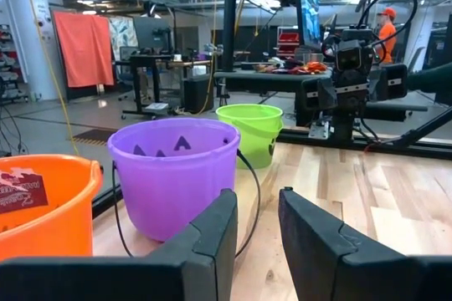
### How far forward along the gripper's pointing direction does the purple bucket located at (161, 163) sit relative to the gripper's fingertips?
16.6 centimetres

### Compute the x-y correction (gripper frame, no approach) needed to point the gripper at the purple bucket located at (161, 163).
left by 8.6 centimetres; down by 5.1 centimetres

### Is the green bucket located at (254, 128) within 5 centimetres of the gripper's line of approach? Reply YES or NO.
NO

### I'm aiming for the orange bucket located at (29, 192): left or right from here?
left

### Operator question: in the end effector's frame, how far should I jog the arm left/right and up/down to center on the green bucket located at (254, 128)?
right by 2.9 centimetres; down by 8.1 centimetres

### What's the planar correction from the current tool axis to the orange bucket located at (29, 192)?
left by 20.6 centimetres; down by 6.8 centimetres

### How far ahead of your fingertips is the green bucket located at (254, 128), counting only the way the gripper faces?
42.3 centimetres

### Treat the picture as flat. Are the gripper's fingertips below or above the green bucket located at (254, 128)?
below

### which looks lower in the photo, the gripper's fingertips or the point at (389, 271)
the point at (389, 271)

